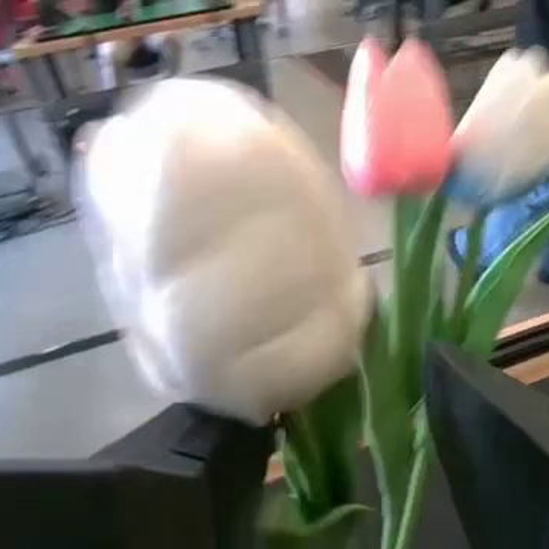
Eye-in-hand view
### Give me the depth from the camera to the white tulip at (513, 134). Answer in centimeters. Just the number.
14.5

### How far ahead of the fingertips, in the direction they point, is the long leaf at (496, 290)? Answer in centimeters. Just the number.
6.9

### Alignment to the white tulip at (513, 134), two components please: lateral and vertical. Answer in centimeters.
right 4.9, up 4.6

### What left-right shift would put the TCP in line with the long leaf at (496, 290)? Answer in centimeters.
right 5.6

